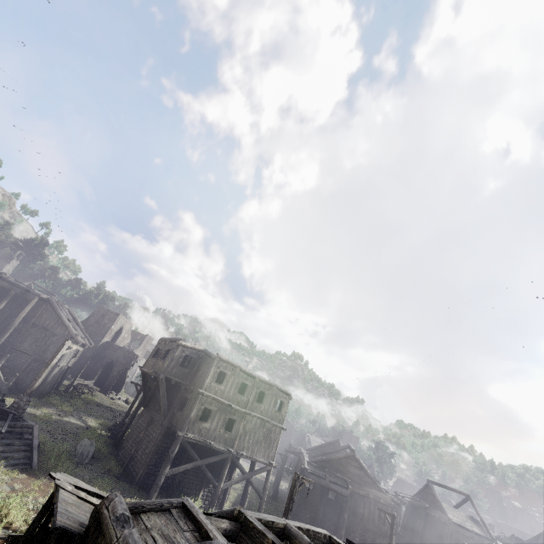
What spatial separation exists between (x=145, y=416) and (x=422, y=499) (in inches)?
1507

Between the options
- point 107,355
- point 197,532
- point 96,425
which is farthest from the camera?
point 107,355

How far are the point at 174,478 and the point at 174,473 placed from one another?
2796 mm

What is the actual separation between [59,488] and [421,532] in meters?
44.0

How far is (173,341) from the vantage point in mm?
22750

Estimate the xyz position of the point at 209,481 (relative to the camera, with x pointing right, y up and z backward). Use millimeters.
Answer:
(-4461, -14961, -19422)

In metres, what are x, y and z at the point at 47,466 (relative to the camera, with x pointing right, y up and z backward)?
(-12.97, -11.21, -15.70)

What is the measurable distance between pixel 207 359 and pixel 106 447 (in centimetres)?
1042

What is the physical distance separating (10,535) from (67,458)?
30.9 ft

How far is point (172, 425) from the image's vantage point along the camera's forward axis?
64.5 ft

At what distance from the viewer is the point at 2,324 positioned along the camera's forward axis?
29609mm

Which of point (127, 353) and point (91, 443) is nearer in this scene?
point (91, 443)

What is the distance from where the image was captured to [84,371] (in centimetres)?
4206

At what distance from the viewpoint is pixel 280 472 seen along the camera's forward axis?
36562mm

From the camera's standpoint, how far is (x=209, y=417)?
65.7ft

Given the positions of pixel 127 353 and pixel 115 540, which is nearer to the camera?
pixel 115 540

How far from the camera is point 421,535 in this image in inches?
1314

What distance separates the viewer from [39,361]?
29281 millimetres

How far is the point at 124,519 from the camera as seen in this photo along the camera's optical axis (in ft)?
20.4

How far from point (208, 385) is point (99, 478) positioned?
818 cm

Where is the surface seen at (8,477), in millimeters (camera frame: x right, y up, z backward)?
(-12226, -9540, -12641)

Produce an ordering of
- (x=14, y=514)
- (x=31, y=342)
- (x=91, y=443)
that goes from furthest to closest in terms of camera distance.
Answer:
(x=31, y=342)
(x=91, y=443)
(x=14, y=514)

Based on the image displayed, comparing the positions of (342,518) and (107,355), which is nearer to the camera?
(342,518)
